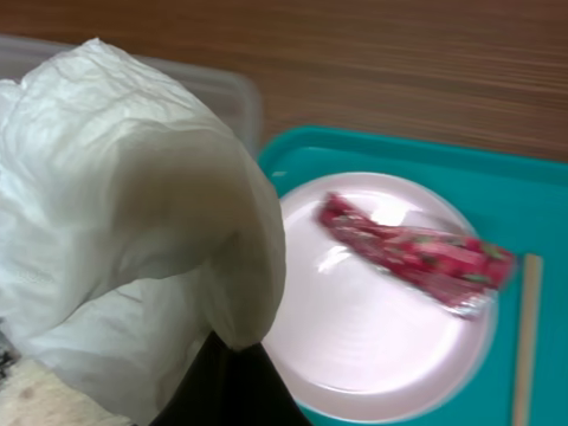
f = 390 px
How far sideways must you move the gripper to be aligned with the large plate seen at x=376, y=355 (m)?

Right 0.112m.

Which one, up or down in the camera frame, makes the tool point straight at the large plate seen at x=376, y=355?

Down.

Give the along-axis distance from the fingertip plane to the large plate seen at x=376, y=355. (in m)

0.151m.

